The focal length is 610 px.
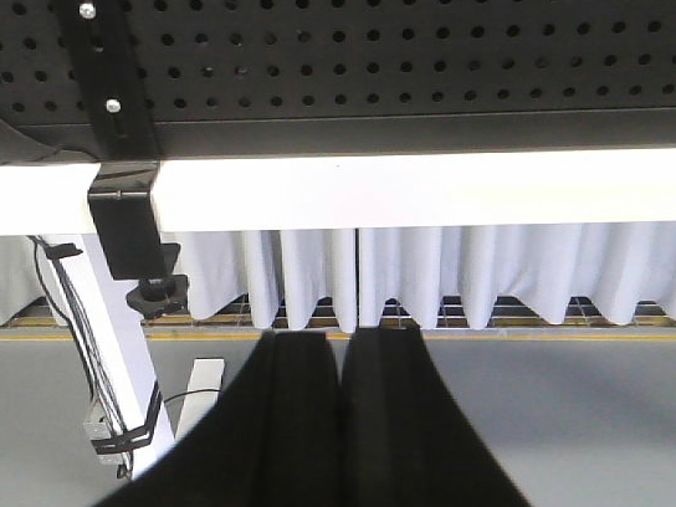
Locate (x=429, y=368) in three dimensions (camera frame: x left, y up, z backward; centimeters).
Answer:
(-1.5, -1.8, -9.9)

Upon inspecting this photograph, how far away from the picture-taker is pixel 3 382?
132.1 centimetres

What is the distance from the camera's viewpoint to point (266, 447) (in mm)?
79

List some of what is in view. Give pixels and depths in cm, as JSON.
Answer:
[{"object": "white table bar", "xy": [454, 188], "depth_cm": 31.0}, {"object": "black mounting bracket", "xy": [118, 82], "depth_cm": 29.3}]

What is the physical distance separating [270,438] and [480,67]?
0.253 meters

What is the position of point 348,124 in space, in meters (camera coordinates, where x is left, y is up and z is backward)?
(-0.005, 0.067, -0.314)

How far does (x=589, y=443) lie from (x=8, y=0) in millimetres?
1187

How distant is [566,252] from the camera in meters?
1.260

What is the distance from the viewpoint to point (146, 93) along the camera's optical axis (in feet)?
0.982

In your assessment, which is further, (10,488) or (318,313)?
(318,313)

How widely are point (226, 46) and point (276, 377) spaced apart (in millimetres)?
226

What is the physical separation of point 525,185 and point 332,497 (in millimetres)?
265

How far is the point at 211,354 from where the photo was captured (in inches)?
53.30

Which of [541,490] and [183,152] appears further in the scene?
[541,490]

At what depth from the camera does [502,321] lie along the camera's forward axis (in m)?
1.392

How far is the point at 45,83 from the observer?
0.975 ft

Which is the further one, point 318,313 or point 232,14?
point 318,313

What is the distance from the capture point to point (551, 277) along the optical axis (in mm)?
1305
